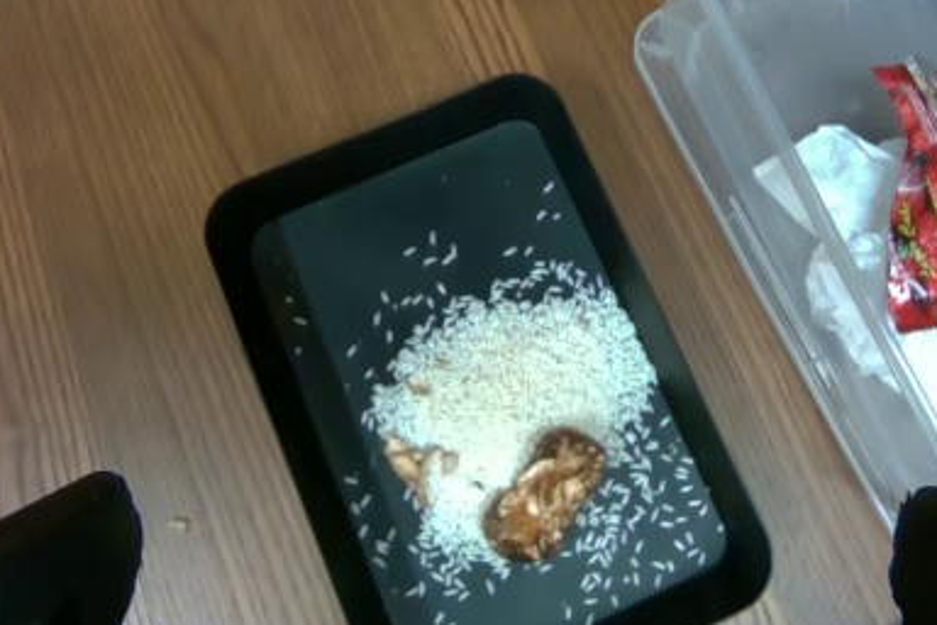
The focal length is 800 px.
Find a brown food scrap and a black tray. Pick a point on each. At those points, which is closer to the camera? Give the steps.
Brown food scrap: at (530, 516), depth: about 38.0 cm
Black tray: at (455, 174), depth: about 42.3 cm
Compare the depths: 38.0 < 42.3
Answer: brown food scrap
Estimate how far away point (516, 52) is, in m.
0.440
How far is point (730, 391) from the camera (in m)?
0.405
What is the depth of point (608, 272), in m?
0.414
